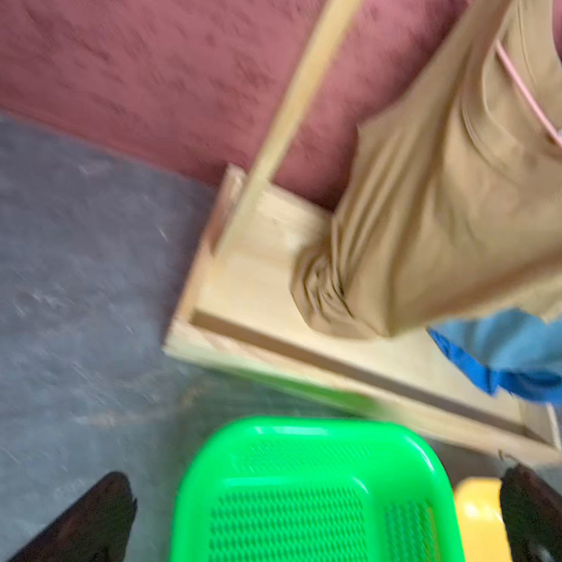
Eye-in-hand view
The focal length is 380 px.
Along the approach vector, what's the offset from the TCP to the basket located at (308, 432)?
Approx. 18.3 cm.
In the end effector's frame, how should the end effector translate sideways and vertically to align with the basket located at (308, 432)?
Left: 0.8 cm, down: 18.7 cm.
